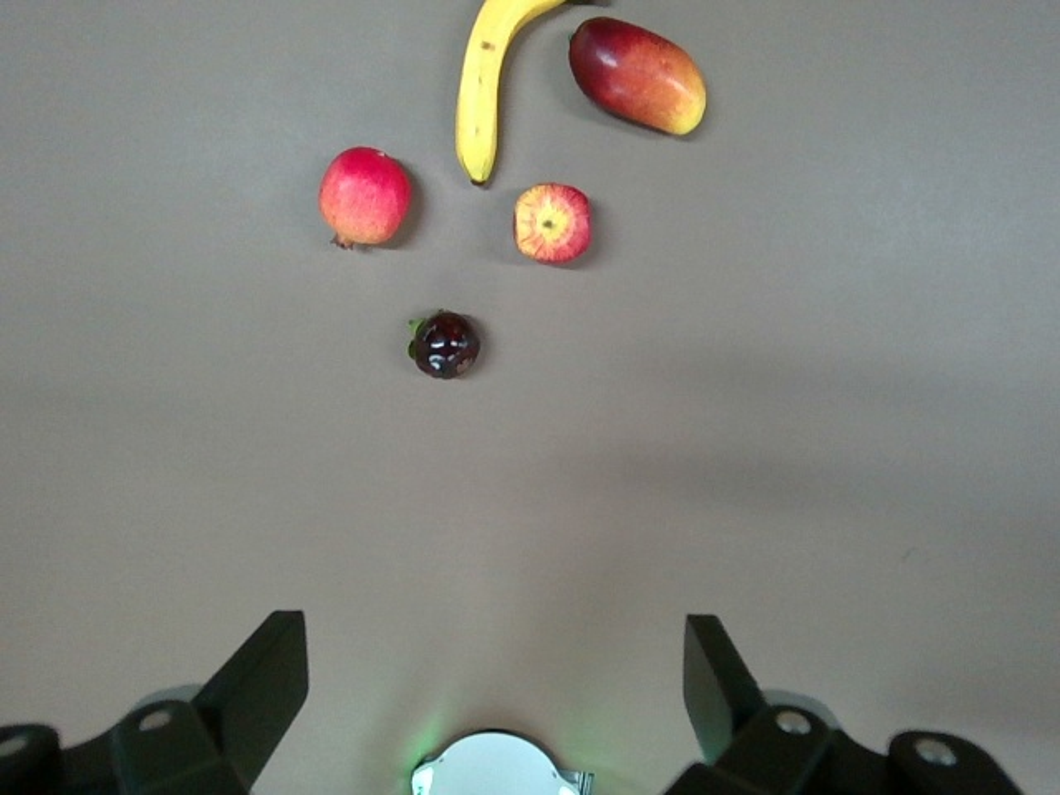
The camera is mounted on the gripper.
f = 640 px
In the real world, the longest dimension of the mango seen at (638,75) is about 11.8 cm.
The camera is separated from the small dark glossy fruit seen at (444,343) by 56.4 cm.
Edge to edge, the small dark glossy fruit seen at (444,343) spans 6.0 cm.
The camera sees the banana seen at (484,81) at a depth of 52.3 cm.
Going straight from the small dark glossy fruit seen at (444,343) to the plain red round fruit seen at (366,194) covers 13.8 cm.
